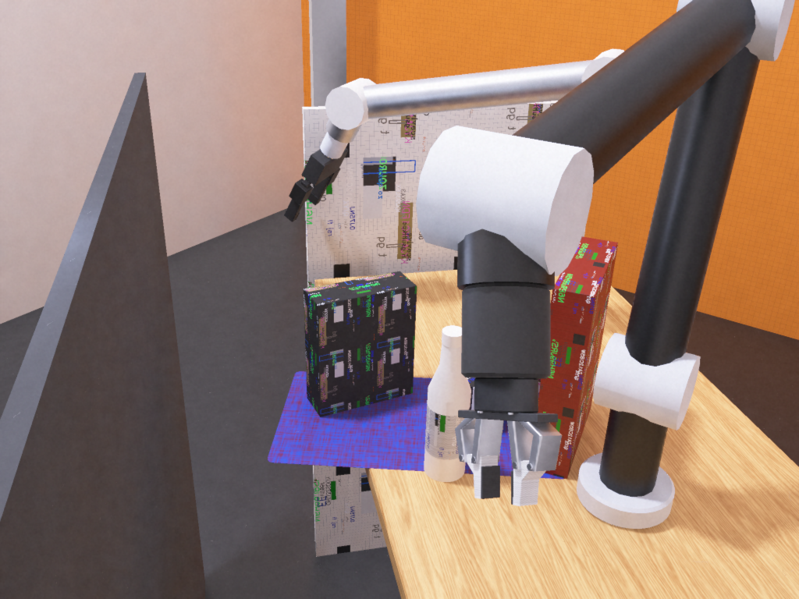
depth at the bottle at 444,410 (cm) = 107.3
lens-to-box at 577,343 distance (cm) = 104.4
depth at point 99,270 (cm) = 78.9
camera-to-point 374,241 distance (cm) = 175.2
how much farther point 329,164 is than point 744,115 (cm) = 60.1
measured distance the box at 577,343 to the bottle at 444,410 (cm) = 20.0
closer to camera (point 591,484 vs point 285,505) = point 591,484
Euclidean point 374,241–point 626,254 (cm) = 214.3
